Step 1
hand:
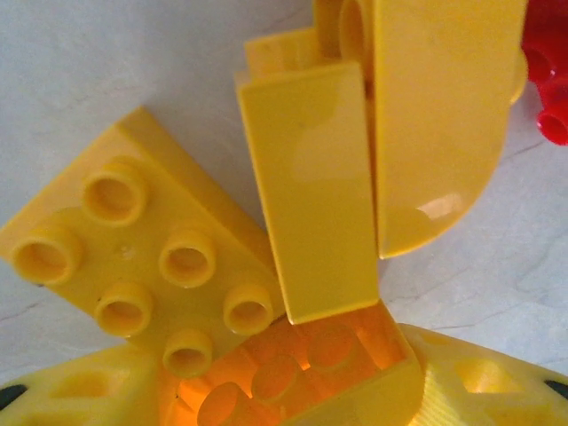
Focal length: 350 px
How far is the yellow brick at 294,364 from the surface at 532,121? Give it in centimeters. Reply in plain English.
Roughly 7.9 cm in a straight line.
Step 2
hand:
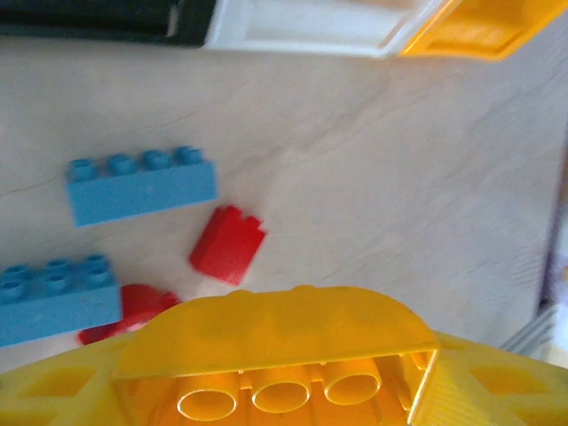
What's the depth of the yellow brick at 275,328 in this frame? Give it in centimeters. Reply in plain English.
The camera is 7.4 cm from the yellow brick at 275,328.
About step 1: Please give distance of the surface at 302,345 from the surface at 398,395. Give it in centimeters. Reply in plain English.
That's roughly 2.0 cm.
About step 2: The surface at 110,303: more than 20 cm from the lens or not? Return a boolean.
False
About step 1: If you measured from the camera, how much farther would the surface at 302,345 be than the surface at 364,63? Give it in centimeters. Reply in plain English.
My estimate is 2.8 cm.
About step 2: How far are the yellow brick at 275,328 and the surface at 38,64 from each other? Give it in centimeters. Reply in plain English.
It's about 15.4 cm.
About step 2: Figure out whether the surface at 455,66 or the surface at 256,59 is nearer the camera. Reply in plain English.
It looks like the surface at 256,59 is nearer.
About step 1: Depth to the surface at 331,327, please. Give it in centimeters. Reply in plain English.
It's 7.2 cm away.
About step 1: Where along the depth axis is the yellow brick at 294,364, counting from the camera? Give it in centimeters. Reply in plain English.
I'd estimate 6.7 cm.
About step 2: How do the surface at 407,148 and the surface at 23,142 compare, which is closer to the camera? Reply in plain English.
Closer: the surface at 23,142
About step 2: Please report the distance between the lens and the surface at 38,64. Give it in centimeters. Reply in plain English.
The surface at 38,64 sits about 14.7 cm away.
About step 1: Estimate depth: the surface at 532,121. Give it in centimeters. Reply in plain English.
The camera is 8.3 cm from the surface at 532,121.
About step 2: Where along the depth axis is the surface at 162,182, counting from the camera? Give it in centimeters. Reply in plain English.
15.7 cm from the camera.
